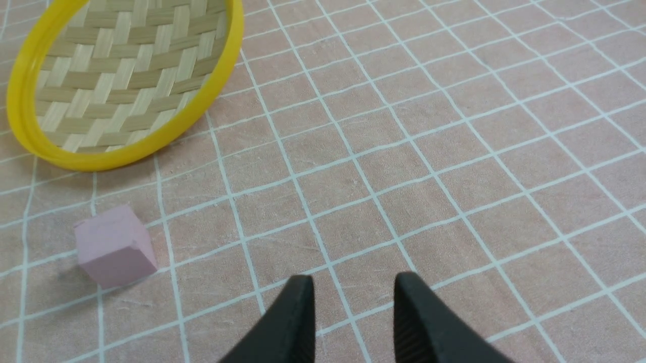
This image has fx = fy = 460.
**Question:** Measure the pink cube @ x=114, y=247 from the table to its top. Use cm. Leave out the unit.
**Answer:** 3.4

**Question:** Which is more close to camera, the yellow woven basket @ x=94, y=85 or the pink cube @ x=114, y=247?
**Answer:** pink cube

